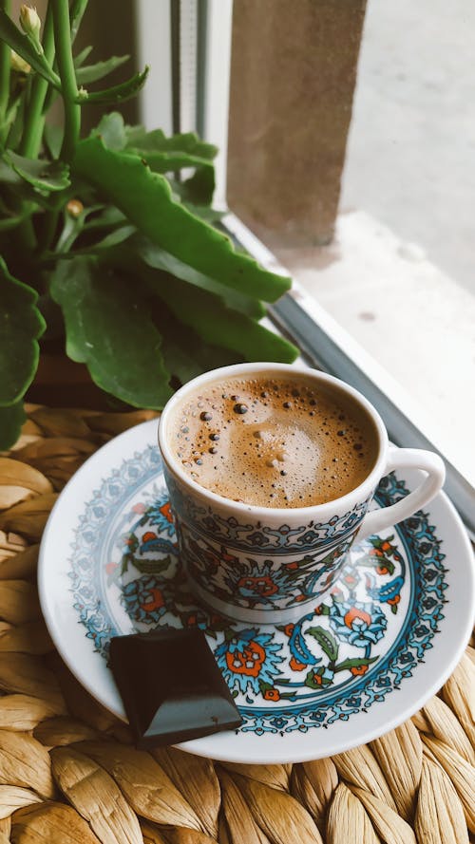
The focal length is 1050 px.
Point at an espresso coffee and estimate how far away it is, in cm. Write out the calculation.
Position in the image: (274, 440)
Edges: (169, 432), (376, 449)
Apparent size = sqrt((376 - 169)**2 + (449 - 432)**2) = 208 px
Real size ~ 6.1 cm
Distance = focal length * real size / apparent size = 1050 * 6.1 / 208 = 30.8 cm
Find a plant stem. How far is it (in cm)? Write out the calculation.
Position in the image: (37, 97)
Edges: (28, 156), (50, 8)
Apparent size = sqrt((50 - 28)**2 + (156 - 8)**2) = 150 px
Real size ~ 5.1 cm
Distance = focal length * real size / apparent size = 1050 * 5.1 / 150 = 35.7 cm
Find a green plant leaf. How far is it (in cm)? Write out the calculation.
Position in the image: (171, 221)
Edges: (78, 147), (275, 299)
Apparent size = sqrt((275 - 78)**2 + (299 - 147)**2) = 249 px
Real size ~ 8.4 cm
Distance = focal length * real size / apparent size = 1050 * 8.4 / 249 = 35.4 cm
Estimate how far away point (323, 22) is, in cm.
40.2
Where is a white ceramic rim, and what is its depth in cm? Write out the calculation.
Position in the image: (276, 511)
Edges: (161, 420), (383, 469)
Apparent size = sqrt((383 - 161)**2 + (469 - 420)**2) = 227 px
Real size ~ 6.2 cm
Distance = focal length * real size / apparent size = 1050 * 6.2 / 227 = 28.7 cm
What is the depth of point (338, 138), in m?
0.441
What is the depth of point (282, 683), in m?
0.296
